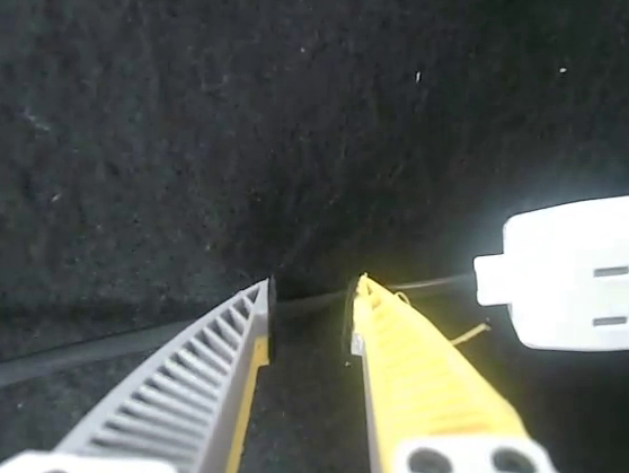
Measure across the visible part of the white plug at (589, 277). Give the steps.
Real span ≈ 3.2 cm
Endpoints: (585, 201), (594, 350)
Span in pixels = sqrt((594 - 585)^2 + (350 - 201)^2) = 149 px
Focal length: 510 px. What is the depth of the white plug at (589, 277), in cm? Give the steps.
Depth = focal length * real span / span in pixels = 510 * 3.2 / 149 = 11.0 cm
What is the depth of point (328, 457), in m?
0.131
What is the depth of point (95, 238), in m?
0.117
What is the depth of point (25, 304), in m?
0.120
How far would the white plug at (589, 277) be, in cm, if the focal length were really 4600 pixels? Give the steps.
Depth = focal length * real span / span in pixels = 4600 * 3.2 / 149 = 98.8 cm
